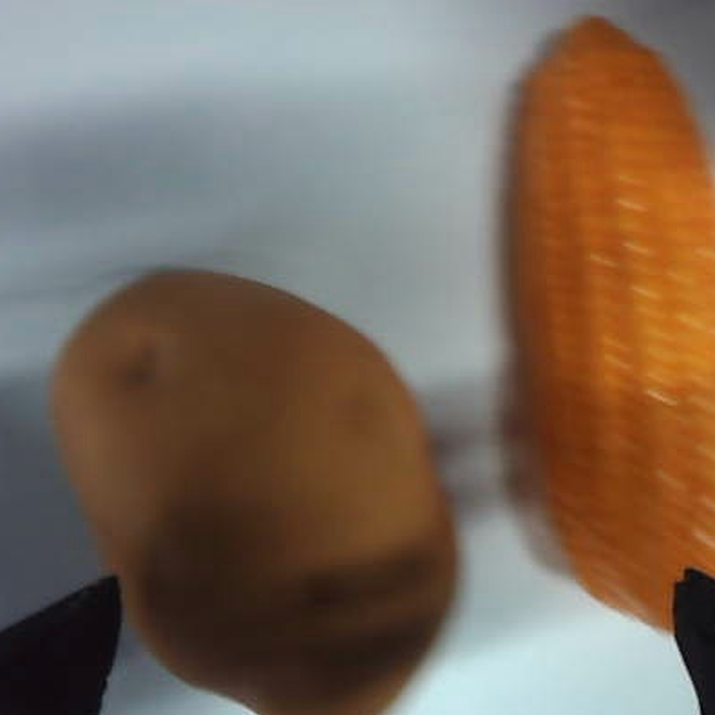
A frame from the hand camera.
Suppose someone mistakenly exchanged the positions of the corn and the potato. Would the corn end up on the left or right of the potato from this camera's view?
left
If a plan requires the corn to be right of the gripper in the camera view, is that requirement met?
yes
